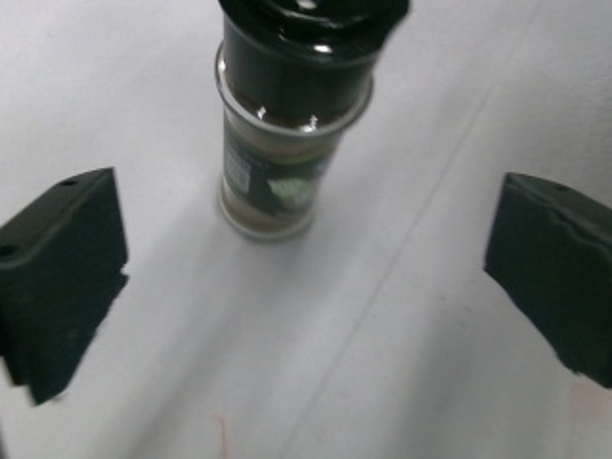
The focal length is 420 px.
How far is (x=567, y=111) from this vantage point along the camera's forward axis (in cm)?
23.2

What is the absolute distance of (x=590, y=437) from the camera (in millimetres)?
165

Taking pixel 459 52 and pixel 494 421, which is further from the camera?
pixel 459 52

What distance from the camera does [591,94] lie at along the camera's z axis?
0.24 metres

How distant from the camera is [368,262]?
0.579 ft

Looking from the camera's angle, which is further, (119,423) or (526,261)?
(119,423)

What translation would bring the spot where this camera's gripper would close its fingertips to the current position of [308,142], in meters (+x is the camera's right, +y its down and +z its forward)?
(0.002, -0.018, 0.001)

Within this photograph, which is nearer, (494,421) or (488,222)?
(494,421)

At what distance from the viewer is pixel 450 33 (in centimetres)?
24.1

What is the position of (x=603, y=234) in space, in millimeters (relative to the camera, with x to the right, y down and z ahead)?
(49, 1, 71)

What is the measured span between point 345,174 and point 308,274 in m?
0.05

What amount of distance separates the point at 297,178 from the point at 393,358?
0.08 m

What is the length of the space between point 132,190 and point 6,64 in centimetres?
8.9

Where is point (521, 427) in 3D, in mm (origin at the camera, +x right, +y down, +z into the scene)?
(81, 75, 161)

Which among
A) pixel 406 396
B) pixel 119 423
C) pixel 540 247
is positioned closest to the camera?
pixel 540 247

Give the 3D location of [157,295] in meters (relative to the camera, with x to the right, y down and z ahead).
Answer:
(-0.057, 0.025, 0.155)

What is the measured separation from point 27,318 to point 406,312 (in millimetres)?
140

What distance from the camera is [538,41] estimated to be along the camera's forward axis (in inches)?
9.92

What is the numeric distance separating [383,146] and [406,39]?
2.97 inches

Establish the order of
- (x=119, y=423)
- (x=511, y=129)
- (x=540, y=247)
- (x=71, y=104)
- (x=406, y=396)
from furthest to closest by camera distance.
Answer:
(x=511, y=129), (x=71, y=104), (x=406, y=396), (x=119, y=423), (x=540, y=247)

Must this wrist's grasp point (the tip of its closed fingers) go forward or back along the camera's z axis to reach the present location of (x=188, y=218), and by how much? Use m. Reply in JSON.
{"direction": "forward", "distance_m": 0.061}

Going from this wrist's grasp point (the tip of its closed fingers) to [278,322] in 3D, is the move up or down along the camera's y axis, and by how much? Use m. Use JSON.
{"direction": "down", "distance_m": 0.040}

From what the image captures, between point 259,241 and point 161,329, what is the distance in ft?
0.17

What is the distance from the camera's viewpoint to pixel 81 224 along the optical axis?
0.07m

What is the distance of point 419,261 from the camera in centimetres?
18.1

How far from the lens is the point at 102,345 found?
145mm

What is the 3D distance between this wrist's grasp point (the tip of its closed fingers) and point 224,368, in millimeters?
74
